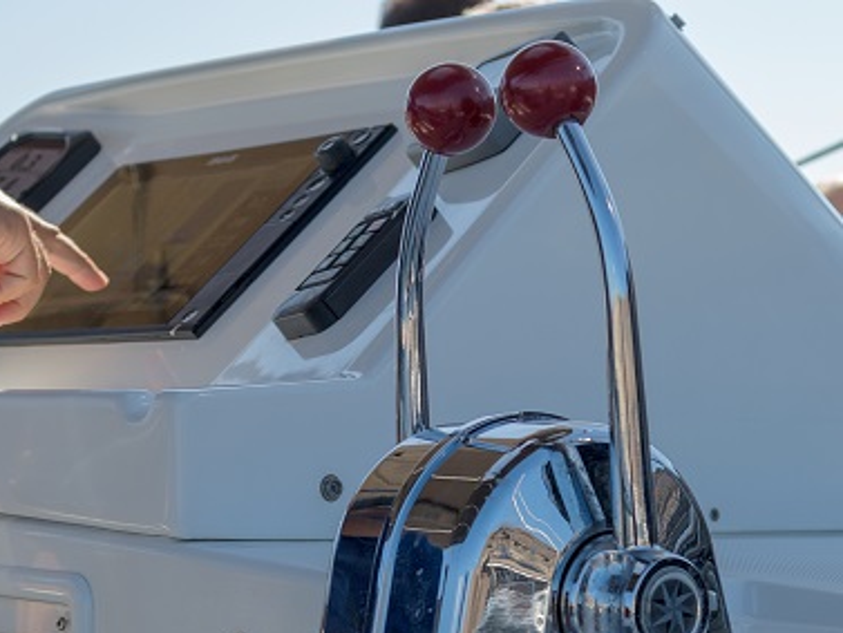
Operator: What's your best estimate of how long the chrome lever arm near (560, 112) is?
A. 0.3ft
B. 0.6ft
C. 0.2ft
D. 1.2ft
Robot: B. 0.6ft
Operator: How far from the camera would you say the chrome lever arm near (560, 112) is?
A. 3.6ft
B. 2.1ft
Robot: A. 3.6ft
Operator: I'm trying to figure out if the electronic screen near (177, 242) or the chrome throttle lever near (631, 573) is closer to the camera. Which?
A. the chrome throttle lever
B. the electronic screen
Robot: A. the chrome throttle lever
Operator: How far does the black display bezel near (229, 274) lie from the point of view of this shot?
A. 5.5ft
B. 2.9ft
Robot: A. 5.5ft
